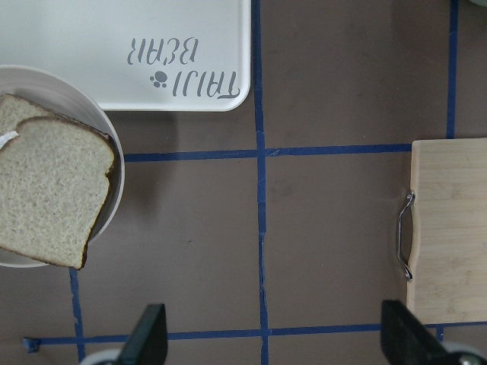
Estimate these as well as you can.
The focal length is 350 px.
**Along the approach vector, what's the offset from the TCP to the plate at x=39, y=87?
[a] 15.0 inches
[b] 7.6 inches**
[b] 7.6 inches

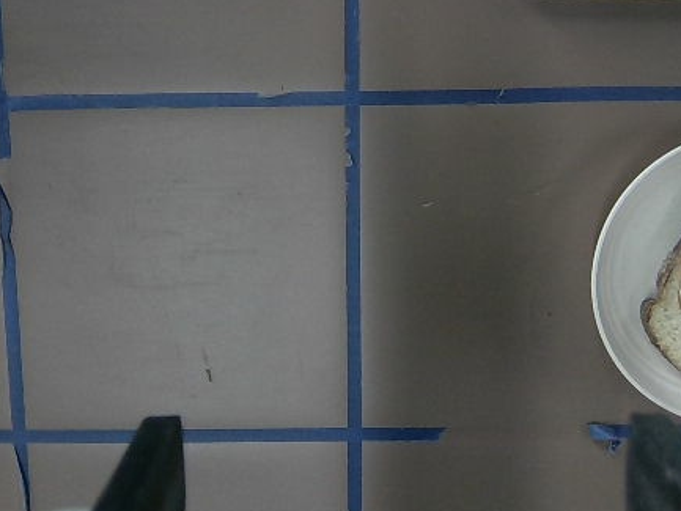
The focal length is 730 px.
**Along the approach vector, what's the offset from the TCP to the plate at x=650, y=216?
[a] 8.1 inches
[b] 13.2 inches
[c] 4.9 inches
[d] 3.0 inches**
[b] 13.2 inches

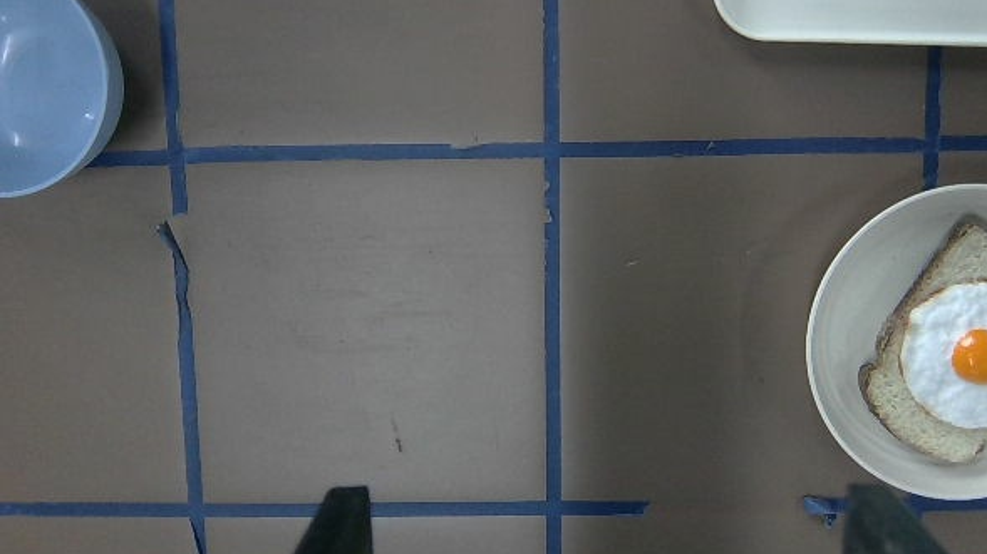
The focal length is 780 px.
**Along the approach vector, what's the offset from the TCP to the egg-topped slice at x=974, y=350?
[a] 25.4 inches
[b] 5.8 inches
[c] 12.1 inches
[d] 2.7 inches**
[c] 12.1 inches

